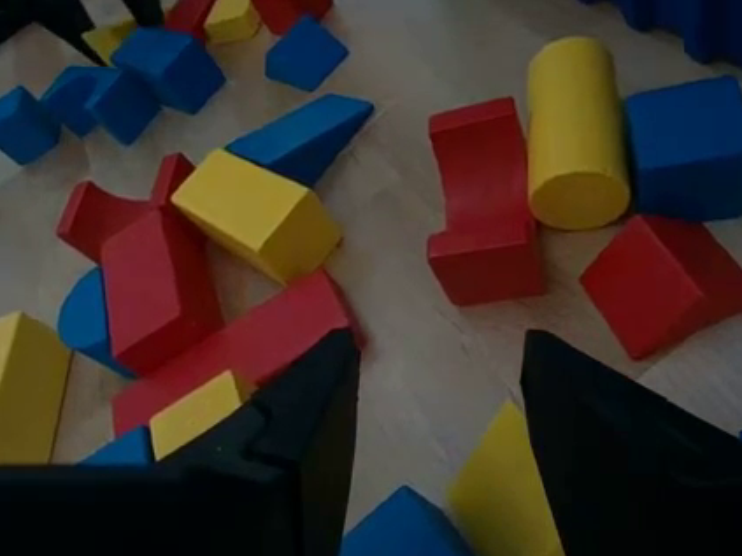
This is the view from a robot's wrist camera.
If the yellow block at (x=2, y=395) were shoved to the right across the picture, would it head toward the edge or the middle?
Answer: the middle
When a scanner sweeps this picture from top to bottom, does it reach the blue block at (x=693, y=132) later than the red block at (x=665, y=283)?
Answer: no
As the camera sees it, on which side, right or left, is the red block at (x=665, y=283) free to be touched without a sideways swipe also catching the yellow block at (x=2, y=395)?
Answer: right
